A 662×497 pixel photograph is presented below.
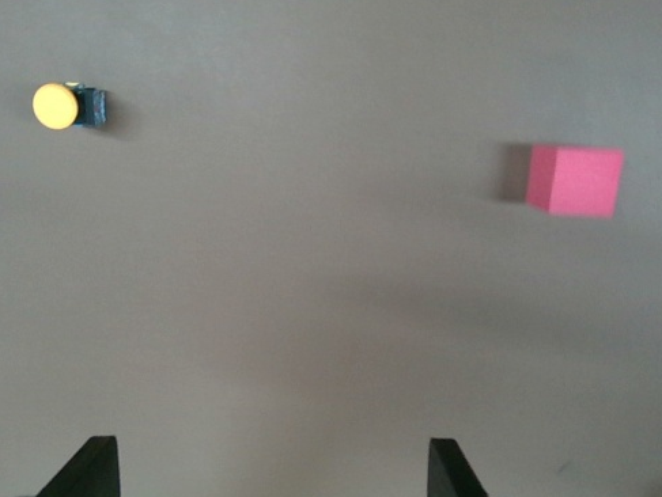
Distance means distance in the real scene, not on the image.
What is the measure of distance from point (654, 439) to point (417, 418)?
0.915 ft

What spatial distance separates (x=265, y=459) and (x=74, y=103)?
1.470 feet

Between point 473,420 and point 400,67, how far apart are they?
40.2 centimetres

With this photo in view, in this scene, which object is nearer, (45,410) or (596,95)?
(596,95)

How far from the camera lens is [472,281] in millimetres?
574

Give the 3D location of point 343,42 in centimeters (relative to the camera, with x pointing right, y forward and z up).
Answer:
(1.1, 51.2, 19.7)

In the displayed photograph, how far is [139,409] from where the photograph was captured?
0.613 m

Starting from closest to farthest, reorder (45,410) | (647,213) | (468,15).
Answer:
(468,15), (647,213), (45,410)

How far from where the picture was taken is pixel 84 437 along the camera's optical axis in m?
0.623

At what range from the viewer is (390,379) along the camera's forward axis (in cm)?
60.3

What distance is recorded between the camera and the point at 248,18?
506mm

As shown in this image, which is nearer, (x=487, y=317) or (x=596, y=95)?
(x=596, y=95)

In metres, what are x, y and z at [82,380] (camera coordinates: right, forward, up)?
(-0.295, 0.603, -0.157)

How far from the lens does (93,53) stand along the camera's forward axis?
0.513m

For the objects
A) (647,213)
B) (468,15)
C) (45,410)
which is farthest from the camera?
(45,410)

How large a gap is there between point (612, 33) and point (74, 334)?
640mm

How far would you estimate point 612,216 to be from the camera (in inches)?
21.92

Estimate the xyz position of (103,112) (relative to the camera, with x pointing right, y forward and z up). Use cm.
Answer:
(-22.6, 51.8, 13.6)

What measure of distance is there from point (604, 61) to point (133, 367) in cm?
58.9

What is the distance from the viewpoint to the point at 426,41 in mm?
513

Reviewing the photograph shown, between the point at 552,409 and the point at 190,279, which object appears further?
the point at 552,409

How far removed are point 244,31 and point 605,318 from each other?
1.588ft

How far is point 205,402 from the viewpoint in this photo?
61.0cm
